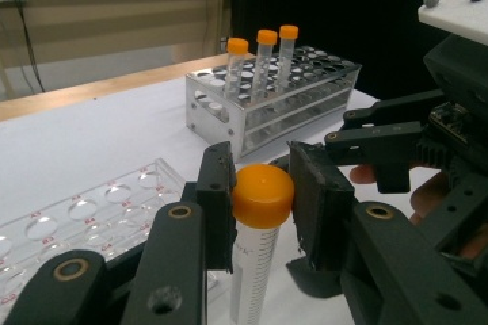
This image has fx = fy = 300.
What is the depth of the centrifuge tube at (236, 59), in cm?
30.5
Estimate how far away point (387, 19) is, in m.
0.920
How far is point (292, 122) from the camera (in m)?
0.385
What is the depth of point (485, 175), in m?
0.119
